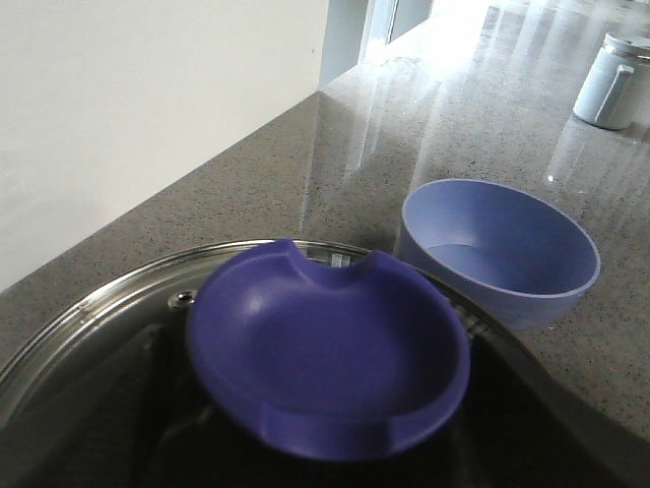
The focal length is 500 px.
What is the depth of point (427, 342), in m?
0.110
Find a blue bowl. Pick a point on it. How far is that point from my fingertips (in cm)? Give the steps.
Where the fingertips would meet: at (323, 366), depth: about 11.6 cm
Blue bowl: at (483, 236), depth: about 46.0 cm
Forward = object depth - fingertip depth = 46.0 - 11.6 = 34.4 cm
Right of the fingertips: about 14.5 cm
Down from the fingertips: about -2.2 cm
Total distance = sqrt(forward^2 + right^2 + down^2) = sqrt(34.4^2 + 14.5^2 + (-2.2)^2) = 37.4 cm
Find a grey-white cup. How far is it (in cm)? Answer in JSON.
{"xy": [614, 86], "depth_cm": 75.3}
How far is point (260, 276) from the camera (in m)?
0.116
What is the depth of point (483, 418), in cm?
10.6
